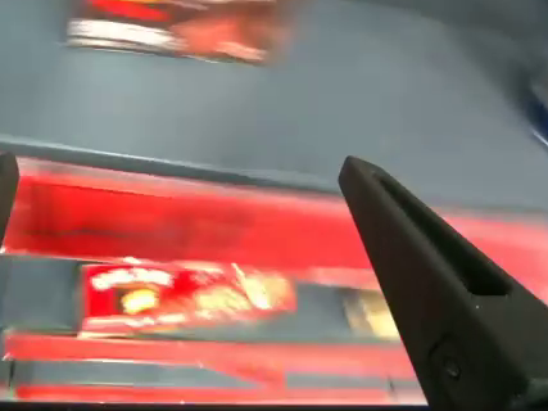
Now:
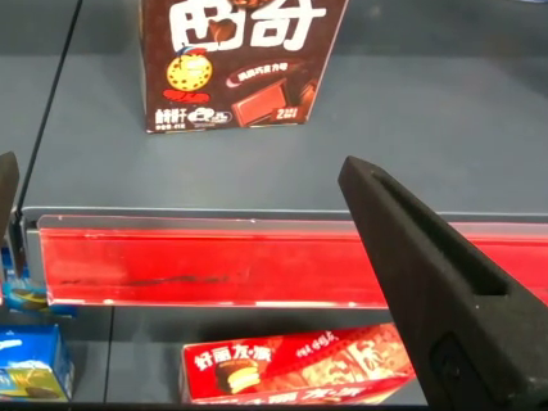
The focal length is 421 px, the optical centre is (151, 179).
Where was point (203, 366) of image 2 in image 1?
[100, 286]
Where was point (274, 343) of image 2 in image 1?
[173, 269]
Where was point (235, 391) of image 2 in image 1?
[130, 311]
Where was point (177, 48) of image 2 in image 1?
out of view
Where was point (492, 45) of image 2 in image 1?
[456, 8]
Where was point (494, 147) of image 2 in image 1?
[438, 125]
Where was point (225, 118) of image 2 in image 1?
[171, 43]
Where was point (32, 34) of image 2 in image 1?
out of view
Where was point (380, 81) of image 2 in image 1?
[344, 28]
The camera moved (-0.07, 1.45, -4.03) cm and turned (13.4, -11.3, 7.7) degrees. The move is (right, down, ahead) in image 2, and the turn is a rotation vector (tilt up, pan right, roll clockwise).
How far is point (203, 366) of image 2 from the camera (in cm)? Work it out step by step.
In image 1: (100, 286)
Lens distortion: small
Corrected for the turn = (100, 286) rotated by (-13.4, 11.3, -7.7) degrees = (206, 400)
Parallax in y = 400 − 366 = 34 px
Pixels from centre = 400 − 179 = 221 px
Depth = (focal length × move down − pixels from centre × move ahead) ÷ parallax = (421 × 1.45 − 221 × (-4.03)) ÷ 34 = (610.45 − (-890.63)) ÷ 34 = 1501.08 ÷ 34 = 44.1 cm
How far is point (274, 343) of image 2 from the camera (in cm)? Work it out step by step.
In image 1: (173, 269)
Lens distortion: small
Corrected for the turn = (173, 269) rotated by (-13.4, 11.3, -7.7) degrees = (285, 374)
Parallax in y = 374 − 343 = 31 px
Pixels from centre = 374 − 179 = 195 px
Depth = (focal length × move down − pixels from centre × move ahead) ÷ parallax = (421 × 1.45 − 195 × (-4.03)) ÷ 31 = (610.45 − (-785.85)) ÷ 31 = 1396.3 ÷ 31 = 45.0 cm
